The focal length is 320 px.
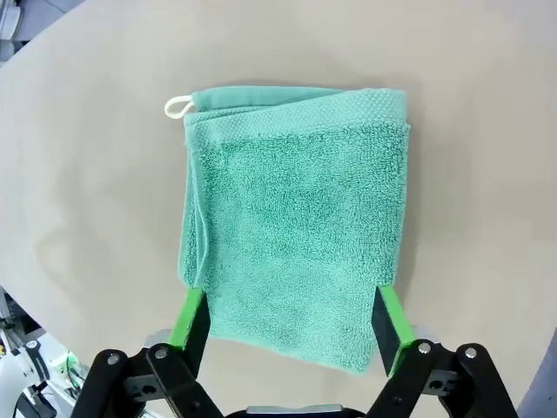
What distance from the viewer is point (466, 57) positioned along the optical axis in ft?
0.570

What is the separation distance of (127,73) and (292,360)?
337 mm

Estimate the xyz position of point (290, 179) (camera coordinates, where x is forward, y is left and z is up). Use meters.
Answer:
(0.213, -0.007, 0.024)

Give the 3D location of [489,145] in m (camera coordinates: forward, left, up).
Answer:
(0.180, -0.143, 0.047)

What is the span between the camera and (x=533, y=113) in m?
0.162

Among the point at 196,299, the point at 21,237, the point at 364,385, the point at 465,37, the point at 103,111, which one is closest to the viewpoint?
the point at 196,299

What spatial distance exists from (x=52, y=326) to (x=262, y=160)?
1.925 feet

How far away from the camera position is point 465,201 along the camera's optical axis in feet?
0.634

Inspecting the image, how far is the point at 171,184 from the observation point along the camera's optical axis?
0.288 meters

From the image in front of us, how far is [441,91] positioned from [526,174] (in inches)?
3.30

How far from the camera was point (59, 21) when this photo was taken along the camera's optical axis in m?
0.347

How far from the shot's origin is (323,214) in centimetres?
20.6

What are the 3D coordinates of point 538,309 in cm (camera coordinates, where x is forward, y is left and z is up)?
(18.0, -20.2, -7.4)

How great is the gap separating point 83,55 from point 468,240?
47.1 centimetres

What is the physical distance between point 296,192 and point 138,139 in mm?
188

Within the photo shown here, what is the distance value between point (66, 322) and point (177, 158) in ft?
1.366

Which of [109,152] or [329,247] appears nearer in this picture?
[329,247]

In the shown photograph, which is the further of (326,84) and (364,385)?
(364,385)

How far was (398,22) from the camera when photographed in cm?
18.7

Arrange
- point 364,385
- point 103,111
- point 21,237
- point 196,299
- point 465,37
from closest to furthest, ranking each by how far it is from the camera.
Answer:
point 196,299 → point 465,37 → point 364,385 → point 103,111 → point 21,237

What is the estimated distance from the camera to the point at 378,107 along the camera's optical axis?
175mm

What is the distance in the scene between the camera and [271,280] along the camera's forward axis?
0.232m
